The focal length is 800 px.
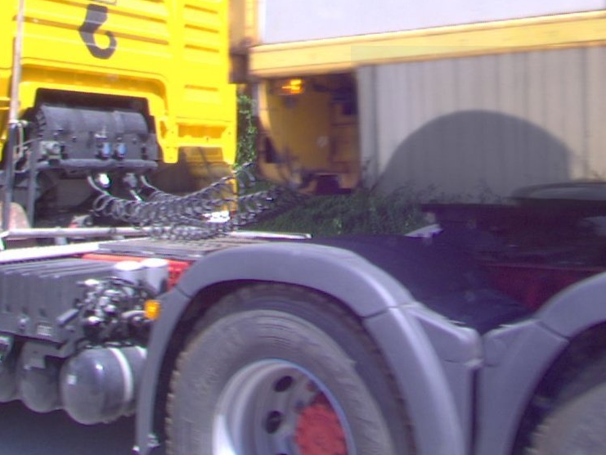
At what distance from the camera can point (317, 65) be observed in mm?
2392

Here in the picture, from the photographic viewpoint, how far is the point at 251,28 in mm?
2620

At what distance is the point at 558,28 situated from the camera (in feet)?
6.51

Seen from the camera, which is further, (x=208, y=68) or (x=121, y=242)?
(x=208, y=68)

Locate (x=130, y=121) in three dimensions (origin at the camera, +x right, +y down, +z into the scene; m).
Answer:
(-1.09, -0.66, 5.30)

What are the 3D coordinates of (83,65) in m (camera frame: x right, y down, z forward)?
(-1.31, -0.95, 4.98)

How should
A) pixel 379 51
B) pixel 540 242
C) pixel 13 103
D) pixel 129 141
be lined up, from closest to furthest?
pixel 379 51, pixel 540 242, pixel 13 103, pixel 129 141

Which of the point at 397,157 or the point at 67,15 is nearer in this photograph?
the point at 397,157

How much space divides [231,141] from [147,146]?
0.82m

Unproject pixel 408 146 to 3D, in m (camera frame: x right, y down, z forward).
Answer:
(0.35, -0.26, 2.65)

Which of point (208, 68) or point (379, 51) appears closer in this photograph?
point (379, 51)

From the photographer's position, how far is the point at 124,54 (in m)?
5.23

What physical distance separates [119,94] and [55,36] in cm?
55

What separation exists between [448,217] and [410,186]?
17cm

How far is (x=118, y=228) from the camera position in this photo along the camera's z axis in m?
5.88

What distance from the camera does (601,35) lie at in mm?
1854

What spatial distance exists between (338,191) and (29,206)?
229 centimetres

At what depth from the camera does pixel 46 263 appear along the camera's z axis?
4.26 m

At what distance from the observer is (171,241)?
4677mm

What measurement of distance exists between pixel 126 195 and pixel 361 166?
2.83 m

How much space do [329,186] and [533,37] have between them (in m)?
1.20

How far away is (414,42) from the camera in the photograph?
2.16 m

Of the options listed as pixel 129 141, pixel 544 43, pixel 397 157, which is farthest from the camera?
pixel 129 141
